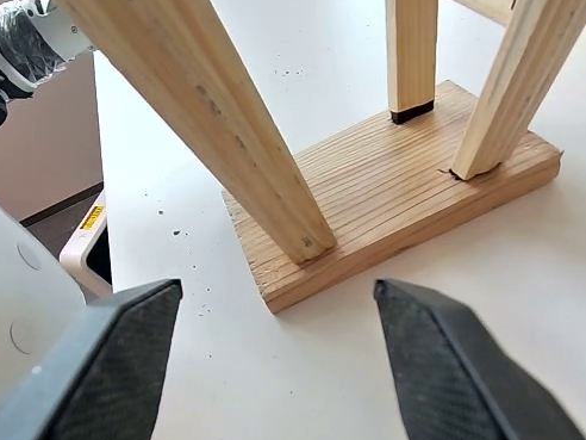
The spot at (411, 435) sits 3 inches from the camera.
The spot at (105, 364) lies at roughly 2 inches from the camera.
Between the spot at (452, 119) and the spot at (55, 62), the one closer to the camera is the spot at (452, 119).
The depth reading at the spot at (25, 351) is 7 inches.
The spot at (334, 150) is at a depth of 13 inches.
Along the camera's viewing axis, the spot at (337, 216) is 11 inches out.
